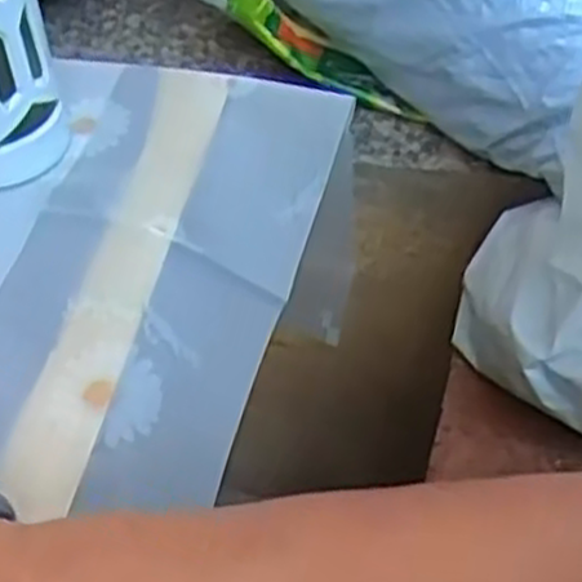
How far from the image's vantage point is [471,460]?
56.2 centimetres

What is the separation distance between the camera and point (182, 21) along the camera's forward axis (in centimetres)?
78.2

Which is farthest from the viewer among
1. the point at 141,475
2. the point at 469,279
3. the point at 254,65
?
the point at 254,65

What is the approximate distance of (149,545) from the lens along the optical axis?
301 mm

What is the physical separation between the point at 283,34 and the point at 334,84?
51 mm

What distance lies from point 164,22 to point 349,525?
0.57 m

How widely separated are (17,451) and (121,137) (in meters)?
0.19

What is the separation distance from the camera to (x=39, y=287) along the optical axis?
43.1cm

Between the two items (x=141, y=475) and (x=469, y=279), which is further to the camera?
(x=469, y=279)

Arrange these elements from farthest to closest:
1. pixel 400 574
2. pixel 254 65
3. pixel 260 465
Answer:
pixel 260 465, pixel 254 65, pixel 400 574

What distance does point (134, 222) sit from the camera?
0.46 metres

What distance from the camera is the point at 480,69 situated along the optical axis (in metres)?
0.58

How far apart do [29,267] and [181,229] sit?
7.4 centimetres

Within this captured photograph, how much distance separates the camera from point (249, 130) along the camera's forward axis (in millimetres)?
520

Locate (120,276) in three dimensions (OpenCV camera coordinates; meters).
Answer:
(-0.077, -0.006, 0.429)

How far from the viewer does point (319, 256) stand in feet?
2.10

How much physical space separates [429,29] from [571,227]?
15.2 cm

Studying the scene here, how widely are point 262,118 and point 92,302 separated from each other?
16.0 cm

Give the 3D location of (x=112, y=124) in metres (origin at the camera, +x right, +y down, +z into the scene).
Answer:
(-0.096, -0.090, 0.513)

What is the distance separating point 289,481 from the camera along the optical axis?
89.4 centimetres

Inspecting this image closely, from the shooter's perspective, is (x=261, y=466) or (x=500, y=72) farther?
(x=261, y=466)

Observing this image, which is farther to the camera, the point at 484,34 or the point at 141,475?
the point at 484,34

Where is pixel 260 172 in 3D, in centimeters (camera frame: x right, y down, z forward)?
(-1.7, -6.3, 50.6)
